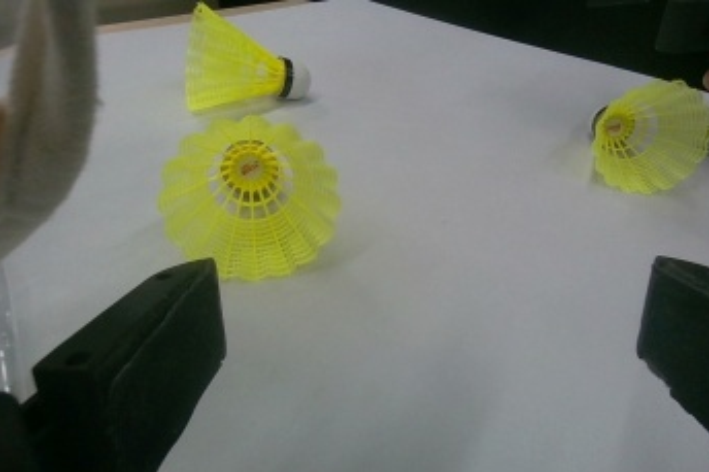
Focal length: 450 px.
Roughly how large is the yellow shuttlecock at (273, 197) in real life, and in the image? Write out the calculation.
Actual span ≈ 6.5 cm
Edge pixels: (159, 197), (339, 197)
Span in the image = 339 - 159 = 180 px
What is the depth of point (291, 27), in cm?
46.2
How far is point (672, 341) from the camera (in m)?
0.082
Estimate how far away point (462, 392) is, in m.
0.153
